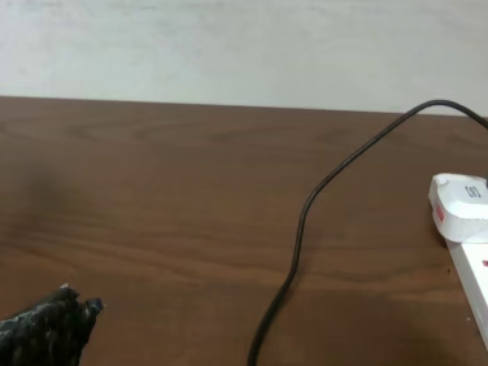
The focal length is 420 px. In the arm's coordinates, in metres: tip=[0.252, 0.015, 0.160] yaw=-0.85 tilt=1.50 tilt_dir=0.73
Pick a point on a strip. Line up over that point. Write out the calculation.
Strip: pixel (486, 257)
Going straight down, the gripper lands: below the picture
Error right in the picture ≈ 0.154 m
Error up in the picture ≈ 0.179 m
Picture right, in the arm's axes = (cos(yaw), sin(yaw)) = (cos(-0.85), sin(-0.85)) = (0.660, -0.751)
Picture up, in the arm's axes = (-sin(yaw), cos(yaw)) = (0.751, 0.660)
Move = error right · picture right + error up · picture up = 0.154 · (0.660, -0.751) + 0.179 · (0.751, 0.660) = (0.236, 0.002) m
New position = tip + move = (0.252, 0.015) + (0.236, 0.002) = (0.488, 0.017) m
Length of the move = √(0.236² + 0.002²) = 0.236 m
Lined up before moving (within 0.02 m)? 0.236 ≥ 0.02, so no
